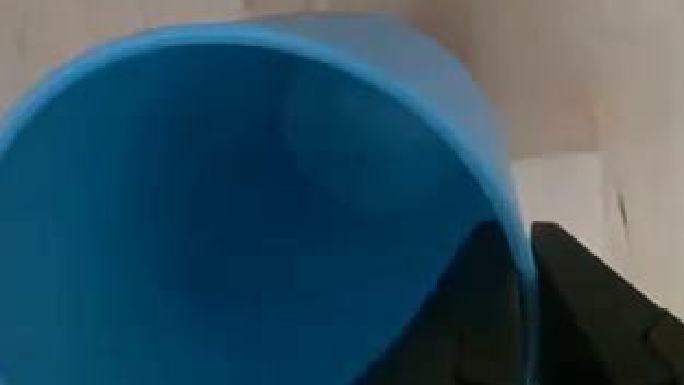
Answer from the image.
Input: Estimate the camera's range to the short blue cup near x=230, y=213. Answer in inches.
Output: 6.2 inches
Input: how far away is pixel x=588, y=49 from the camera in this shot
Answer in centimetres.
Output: 18.1 centimetres
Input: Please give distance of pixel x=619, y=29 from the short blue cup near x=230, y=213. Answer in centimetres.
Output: 10.9 centimetres
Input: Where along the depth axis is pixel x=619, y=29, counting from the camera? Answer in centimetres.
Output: 17.7 centimetres
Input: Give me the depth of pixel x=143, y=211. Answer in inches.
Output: 5.3 inches
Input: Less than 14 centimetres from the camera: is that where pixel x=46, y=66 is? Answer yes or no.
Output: no
